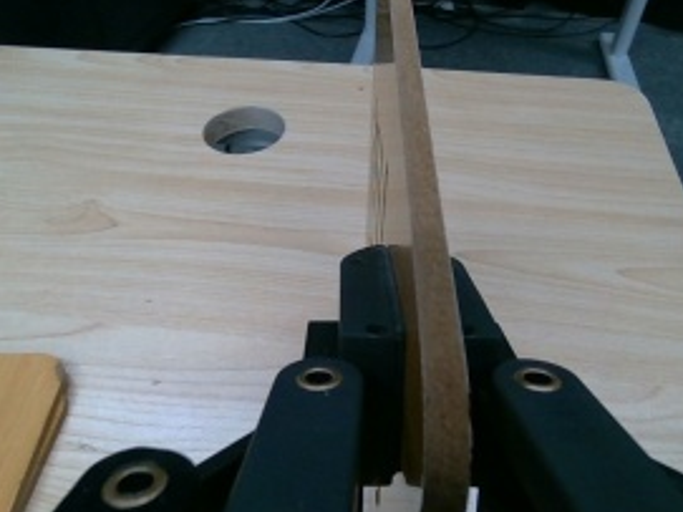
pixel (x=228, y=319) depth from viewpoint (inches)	9.4
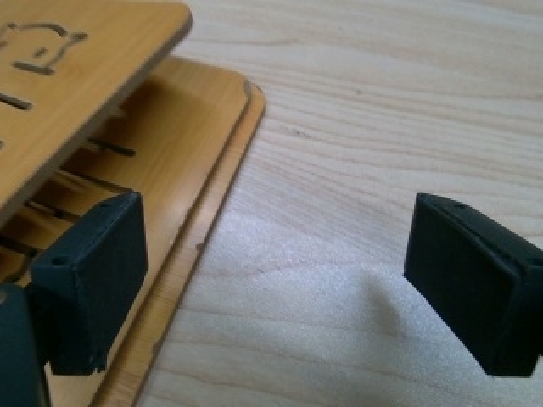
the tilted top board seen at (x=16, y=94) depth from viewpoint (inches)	4.6
